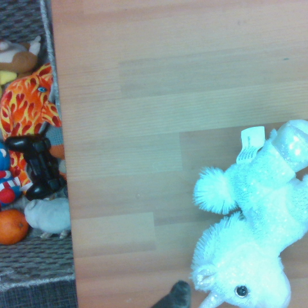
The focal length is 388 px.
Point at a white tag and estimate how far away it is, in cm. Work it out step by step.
Position in the image: (250, 143)
Endpoints: (248, 161), (254, 127)
Apparent size = sqrt((254 - 248)^2 + (161 - 127)^2) = 35 px
True size: about 3.8 cm
Depth = focal length * true size / apparent size = 388 * 3.8 / 35 = 42.1 cm
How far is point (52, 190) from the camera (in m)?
1.007
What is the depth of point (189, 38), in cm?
45.0
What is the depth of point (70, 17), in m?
0.460
